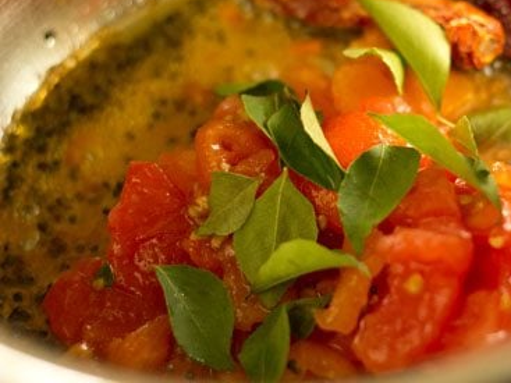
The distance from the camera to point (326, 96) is 403 mm.
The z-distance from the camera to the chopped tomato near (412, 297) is 332 mm.
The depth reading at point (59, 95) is 416 mm.
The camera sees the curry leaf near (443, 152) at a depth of 349 mm.
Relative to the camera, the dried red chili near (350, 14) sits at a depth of 423 mm.
